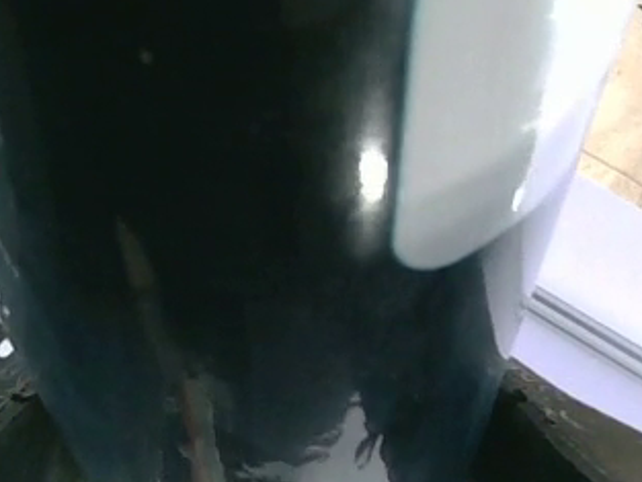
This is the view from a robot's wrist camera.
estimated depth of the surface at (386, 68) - 0.06 m.
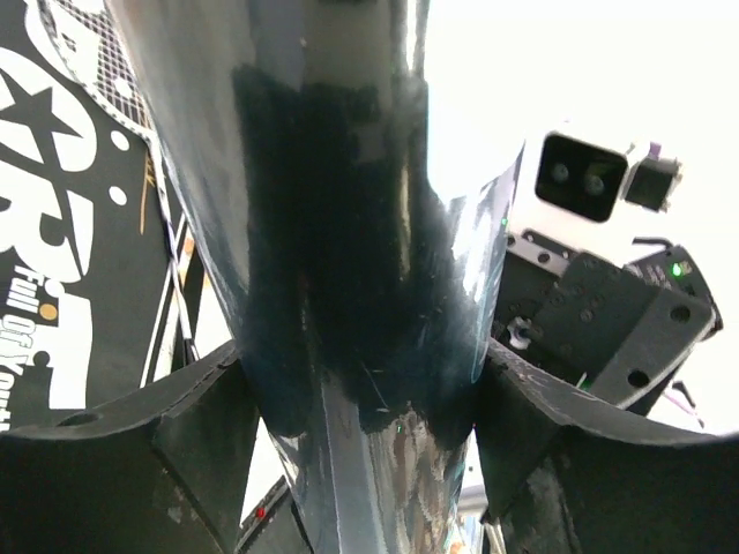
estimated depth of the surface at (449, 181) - 0.07 m.
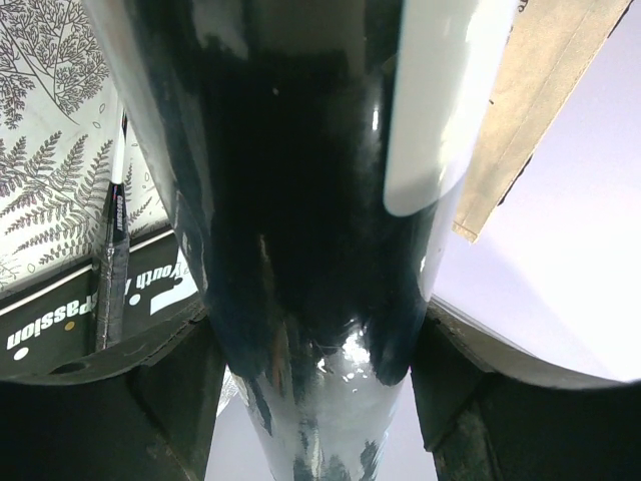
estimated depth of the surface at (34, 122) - 0.23 m.
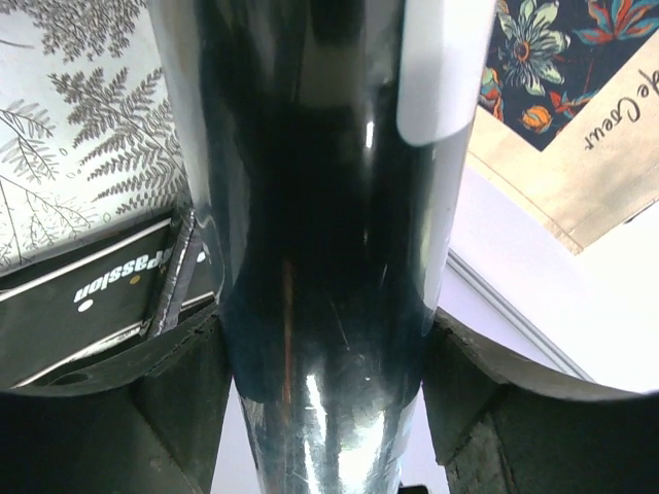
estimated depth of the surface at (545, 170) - 0.41 m.
